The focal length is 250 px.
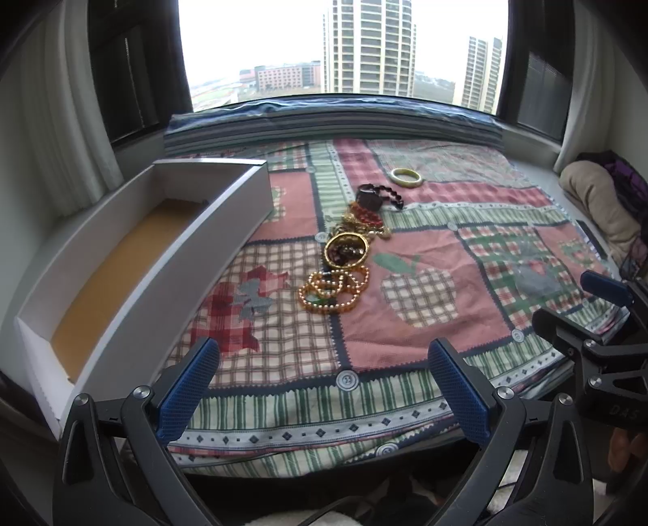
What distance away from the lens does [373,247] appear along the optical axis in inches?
15.30

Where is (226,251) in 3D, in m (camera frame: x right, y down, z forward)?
(-0.142, -0.025, 0.353)

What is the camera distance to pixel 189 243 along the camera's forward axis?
0.269 m

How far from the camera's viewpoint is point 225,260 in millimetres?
357

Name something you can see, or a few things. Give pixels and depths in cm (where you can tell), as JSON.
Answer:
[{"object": "long white box", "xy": [134, 259], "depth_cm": 38.1}, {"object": "pale bangle", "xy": [406, 177]}, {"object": "patchwork cloth", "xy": [425, 331], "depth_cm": 28.4}, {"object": "gold bangle", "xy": [346, 249]}, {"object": "dark beaded bracelet", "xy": [395, 196]}]

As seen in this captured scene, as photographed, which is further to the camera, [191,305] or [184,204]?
[184,204]

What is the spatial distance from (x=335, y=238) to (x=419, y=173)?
0.346 m

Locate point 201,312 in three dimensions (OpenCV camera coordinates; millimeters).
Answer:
(-160, 59, 303)

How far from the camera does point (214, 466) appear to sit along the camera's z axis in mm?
178

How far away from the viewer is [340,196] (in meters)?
0.487

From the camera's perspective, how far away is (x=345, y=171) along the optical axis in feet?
1.840

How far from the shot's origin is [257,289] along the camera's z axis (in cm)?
33.5

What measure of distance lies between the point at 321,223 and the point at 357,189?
0.104m

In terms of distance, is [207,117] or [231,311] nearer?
[231,311]

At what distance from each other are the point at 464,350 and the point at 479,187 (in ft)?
1.506

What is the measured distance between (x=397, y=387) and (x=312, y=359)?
3.89 inches

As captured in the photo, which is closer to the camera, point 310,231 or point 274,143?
point 310,231

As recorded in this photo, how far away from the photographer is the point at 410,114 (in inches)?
25.76
